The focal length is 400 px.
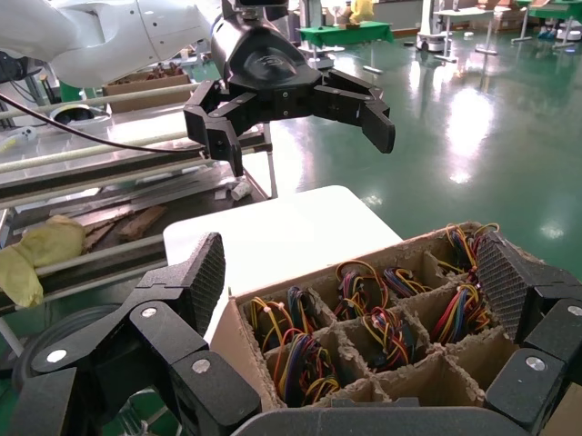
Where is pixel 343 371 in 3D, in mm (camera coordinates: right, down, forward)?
(60, 176, 448)

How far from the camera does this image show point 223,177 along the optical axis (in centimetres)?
212.1

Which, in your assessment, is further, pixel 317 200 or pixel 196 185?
pixel 196 185

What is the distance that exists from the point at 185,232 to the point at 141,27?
2.334 feet

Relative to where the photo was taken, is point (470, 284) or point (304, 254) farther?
point (304, 254)

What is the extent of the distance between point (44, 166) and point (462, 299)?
140.0cm

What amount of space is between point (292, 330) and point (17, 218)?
6.596ft

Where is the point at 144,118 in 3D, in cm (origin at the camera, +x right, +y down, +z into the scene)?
(-60.1, -41.0, 168.9)

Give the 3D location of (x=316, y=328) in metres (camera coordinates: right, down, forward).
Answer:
(0.033, 0.139, 0.496)

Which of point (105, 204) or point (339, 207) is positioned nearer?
point (339, 207)

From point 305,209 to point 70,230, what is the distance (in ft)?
3.319

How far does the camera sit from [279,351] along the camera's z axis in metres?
0.438

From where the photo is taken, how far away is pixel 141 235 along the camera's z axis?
1.723 m

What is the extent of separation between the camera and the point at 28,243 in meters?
1.547

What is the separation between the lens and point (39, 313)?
1969 mm

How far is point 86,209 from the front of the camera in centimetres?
199.9

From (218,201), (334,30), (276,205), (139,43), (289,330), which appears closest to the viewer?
(289,330)

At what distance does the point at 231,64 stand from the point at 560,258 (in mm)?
2082

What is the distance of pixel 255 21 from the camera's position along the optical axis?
0.351 m

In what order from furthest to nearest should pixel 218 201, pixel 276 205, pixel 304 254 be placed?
pixel 218 201
pixel 276 205
pixel 304 254

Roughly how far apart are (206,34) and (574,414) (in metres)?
0.632

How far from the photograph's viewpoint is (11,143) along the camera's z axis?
1562 mm

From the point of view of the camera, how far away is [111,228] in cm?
179.9
